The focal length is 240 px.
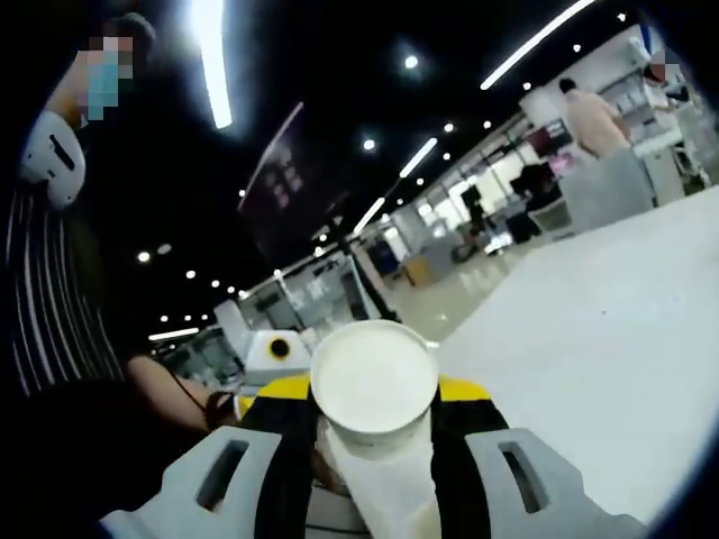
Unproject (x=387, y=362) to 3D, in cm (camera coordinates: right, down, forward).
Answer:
(0.7, 3.7, 9.5)

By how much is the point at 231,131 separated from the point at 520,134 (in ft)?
18.167

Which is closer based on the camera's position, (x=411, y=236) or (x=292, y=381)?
(x=292, y=381)

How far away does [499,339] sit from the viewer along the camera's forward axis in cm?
55.5

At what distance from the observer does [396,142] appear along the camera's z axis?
3751mm

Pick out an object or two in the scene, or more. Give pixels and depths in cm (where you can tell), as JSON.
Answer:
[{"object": "table", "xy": [597, 358]}, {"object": "paper cup", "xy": [373, 384], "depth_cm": 9.0}]

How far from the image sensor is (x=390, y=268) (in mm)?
5788

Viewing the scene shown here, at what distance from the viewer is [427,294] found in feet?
15.335

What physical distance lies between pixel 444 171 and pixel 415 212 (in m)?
1.281

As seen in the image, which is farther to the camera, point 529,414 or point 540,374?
point 540,374

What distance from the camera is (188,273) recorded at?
12.042ft

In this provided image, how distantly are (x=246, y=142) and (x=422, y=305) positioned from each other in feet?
12.492

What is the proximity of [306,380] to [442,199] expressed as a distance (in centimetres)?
575.0

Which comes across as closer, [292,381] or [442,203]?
[292,381]

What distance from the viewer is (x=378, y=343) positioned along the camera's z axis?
3.93 inches

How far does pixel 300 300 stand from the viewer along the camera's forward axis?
5.948 metres

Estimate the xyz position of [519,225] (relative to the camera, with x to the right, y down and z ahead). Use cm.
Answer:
(270.1, -89.7, 369.1)

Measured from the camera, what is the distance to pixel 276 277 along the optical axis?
233.69 inches
